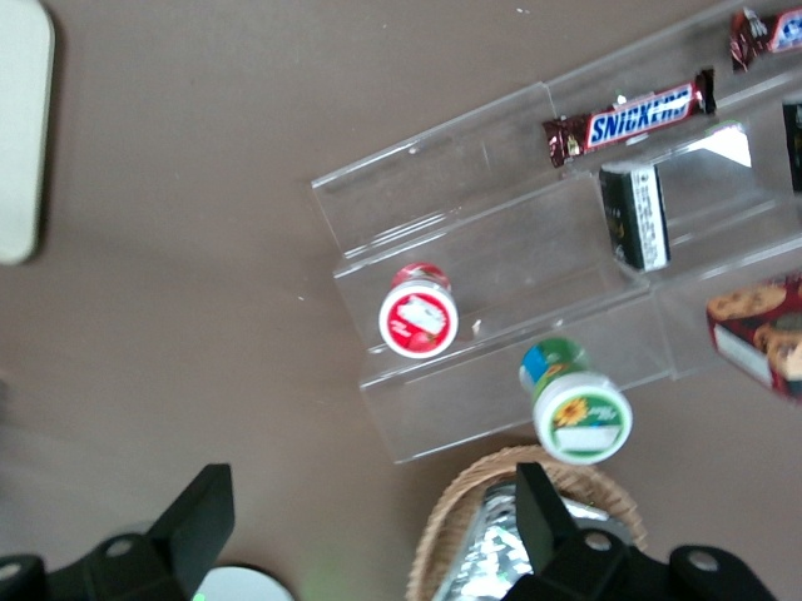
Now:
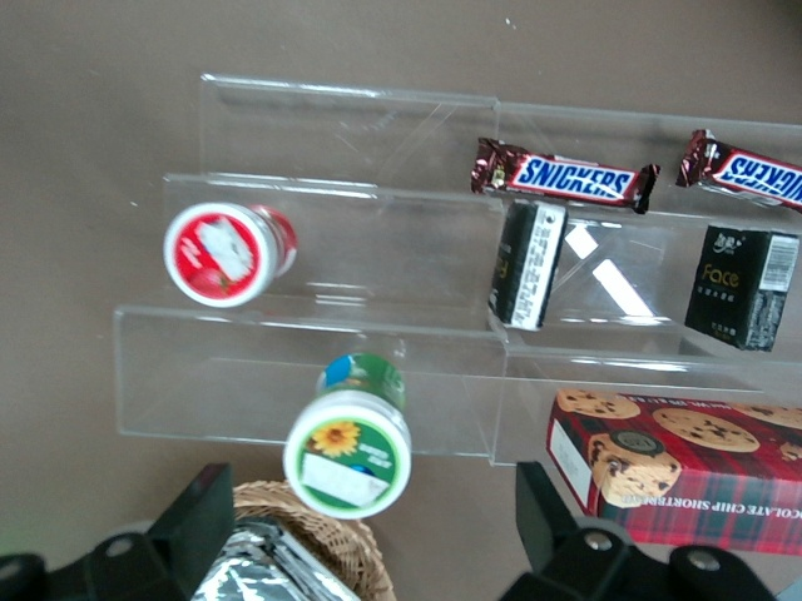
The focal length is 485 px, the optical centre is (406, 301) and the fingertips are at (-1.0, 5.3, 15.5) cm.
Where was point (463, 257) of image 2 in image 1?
[576, 228]
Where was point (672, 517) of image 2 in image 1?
out of view
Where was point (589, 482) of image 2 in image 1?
[767, 369]
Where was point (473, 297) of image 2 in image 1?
[596, 251]
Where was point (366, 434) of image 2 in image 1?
[590, 402]
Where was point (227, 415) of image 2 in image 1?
[462, 423]
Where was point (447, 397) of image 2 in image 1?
[619, 343]
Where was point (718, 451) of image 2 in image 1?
out of view
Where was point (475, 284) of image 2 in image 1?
[593, 239]
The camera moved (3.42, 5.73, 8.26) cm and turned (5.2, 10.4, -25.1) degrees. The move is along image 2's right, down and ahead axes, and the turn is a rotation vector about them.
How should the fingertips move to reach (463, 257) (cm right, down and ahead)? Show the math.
Same point in image 1: (576, 228)
Lens distortion: small
Without the rotation = (576, 228) rotated by (-5.2, -10.4, 25.1) degrees = (489, 330)
Shift in y = 330 − 257 = 73 px
Pixels from centre = 330 − 301 = 29 px
Depth = (focal length × move down − pixels from centre × move ahead) / shift = (485 × 5.73 − 29 × 8.26) / 73 = (2779.05 − 239.54) / 73 = 2539.51 / 73 = 34.8 cm
Right of the camera = (x − centre x) × depth / focal length = (463 − 406) × 34.8 / 485 = 4.1 cm
Down from the camera = (y − centre y) × depth / focal length = (257 − 301) × 34.8 / 485 = -3.2 cm
From the fingertips = (right, down, depth) − fingertips = (4.1, -3.2, 34.8) − (-1.0, 5.3, 15.5) = (5.1, -8.5, 19.3) cm
Between the fingers? no
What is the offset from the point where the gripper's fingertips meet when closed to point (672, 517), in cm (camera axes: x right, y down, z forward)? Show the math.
Same point in image 1: out of view, so can't triangulate
Depth by eye ≈ 21.6 cm
Right of the camera ≈ 12.0 cm
Down from the camera ≈ 9.8 cm
From the fingertips = (right, down, depth) − fingertips = (12.0, 9.8, 21.6) − (-1.0, 5.3, 15.5) = (13.0, 4.5, 6.1) cm
Between the fingers? no
